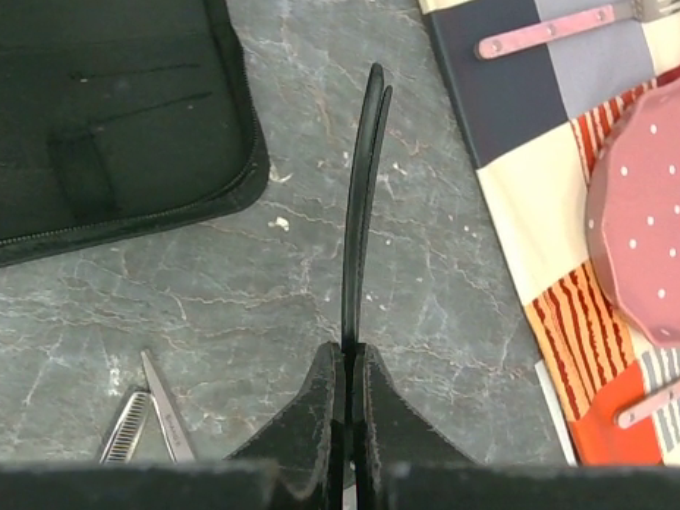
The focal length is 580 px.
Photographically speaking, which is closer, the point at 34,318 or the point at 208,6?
the point at 34,318

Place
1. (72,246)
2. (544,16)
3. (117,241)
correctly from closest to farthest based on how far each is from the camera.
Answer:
1. (72,246)
2. (117,241)
3. (544,16)

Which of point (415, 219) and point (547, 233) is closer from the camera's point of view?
point (415, 219)

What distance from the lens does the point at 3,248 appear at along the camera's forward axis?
22.1cm

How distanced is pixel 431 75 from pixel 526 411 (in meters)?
0.222

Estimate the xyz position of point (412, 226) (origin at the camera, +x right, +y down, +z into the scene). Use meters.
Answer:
(0.042, -0.016, 0.329)

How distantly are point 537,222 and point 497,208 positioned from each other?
0.035 metres

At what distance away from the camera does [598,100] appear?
0.391 meters

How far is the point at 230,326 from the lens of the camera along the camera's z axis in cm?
28.3

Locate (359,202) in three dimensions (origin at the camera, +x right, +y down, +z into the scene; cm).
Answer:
(0.5, -1.2, 13.5)

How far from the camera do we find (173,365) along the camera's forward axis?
271 millimetres

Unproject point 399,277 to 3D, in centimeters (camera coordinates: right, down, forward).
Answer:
(3.4, 1.3, 32.6)

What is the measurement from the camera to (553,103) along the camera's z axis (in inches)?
14.65

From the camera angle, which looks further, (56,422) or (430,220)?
(430,220)

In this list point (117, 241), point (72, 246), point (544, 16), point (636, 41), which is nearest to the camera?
point (72, 246)

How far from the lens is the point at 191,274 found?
0.275 m

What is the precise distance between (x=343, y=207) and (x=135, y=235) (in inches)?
4.39

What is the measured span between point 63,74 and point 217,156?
70mm

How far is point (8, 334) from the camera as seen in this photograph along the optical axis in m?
0.242

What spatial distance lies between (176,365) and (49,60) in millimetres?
142

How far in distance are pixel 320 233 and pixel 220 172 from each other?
67 mm

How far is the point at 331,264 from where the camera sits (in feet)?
1.006

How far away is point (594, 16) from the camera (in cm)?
37.6
